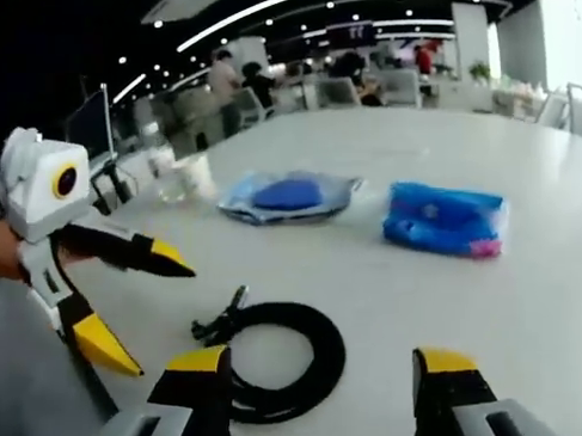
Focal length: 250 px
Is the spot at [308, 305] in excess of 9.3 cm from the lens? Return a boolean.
True
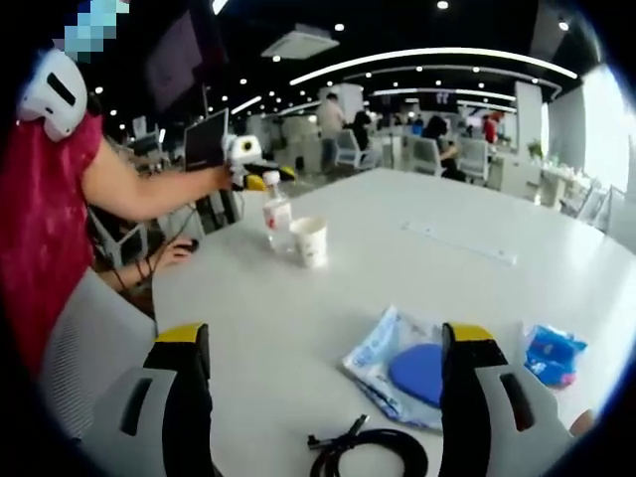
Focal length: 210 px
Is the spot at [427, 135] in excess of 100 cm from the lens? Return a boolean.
True
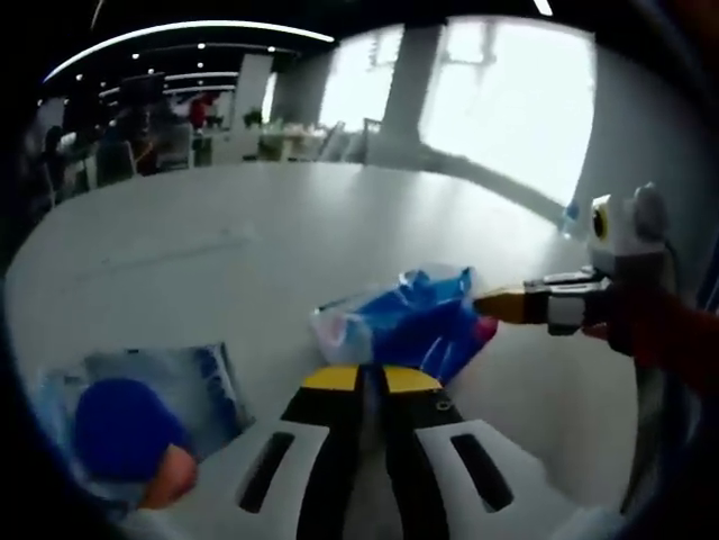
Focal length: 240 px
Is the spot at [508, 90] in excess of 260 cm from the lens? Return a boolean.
False
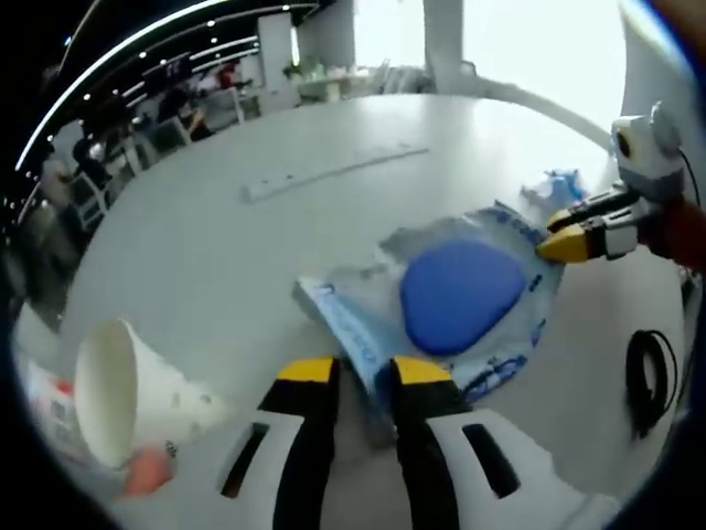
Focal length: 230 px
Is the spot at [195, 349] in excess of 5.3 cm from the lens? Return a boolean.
True
